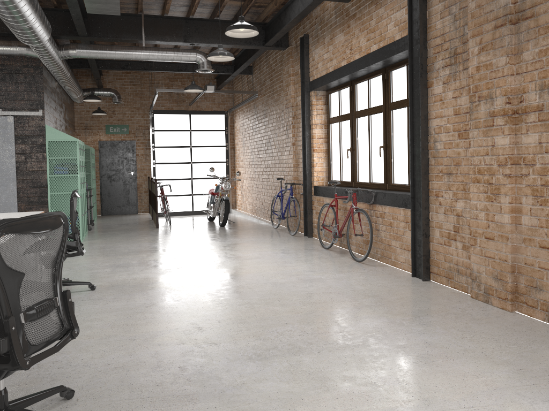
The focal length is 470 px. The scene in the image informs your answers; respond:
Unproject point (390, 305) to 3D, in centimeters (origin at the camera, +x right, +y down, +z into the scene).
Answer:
(104, 112, 426)

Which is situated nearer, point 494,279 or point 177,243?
point 494,279

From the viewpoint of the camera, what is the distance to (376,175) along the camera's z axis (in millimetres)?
6726

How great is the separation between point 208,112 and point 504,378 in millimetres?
12232

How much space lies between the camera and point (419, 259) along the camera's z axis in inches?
205

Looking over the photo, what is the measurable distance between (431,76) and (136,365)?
3924 millimetres

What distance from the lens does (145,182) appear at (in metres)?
13.6

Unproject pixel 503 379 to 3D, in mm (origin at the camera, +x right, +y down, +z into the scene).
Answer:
(1343, 1161, 2783)

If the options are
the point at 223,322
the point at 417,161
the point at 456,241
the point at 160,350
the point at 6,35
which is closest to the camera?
the point at 160,350

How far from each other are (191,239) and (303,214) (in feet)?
6.77

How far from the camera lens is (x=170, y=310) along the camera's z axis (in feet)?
14.0

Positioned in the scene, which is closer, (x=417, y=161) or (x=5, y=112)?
(x=417, y=161)

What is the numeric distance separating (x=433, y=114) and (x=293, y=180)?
441cm

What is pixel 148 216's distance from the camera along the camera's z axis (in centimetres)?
1276

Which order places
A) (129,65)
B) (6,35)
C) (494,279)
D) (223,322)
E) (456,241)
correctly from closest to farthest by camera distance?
(223,322), (494,279), (456,241), (6,35), (129,65)

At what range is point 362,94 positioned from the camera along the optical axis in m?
7.03

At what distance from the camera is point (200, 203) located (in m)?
14.1

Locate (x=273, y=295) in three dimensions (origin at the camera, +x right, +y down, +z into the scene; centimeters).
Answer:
(-1, 113, 469)

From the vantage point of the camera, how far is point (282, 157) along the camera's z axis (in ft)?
32.5

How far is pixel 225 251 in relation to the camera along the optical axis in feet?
23.7

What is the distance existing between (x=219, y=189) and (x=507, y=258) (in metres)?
7.65

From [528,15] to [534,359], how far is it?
259 cm
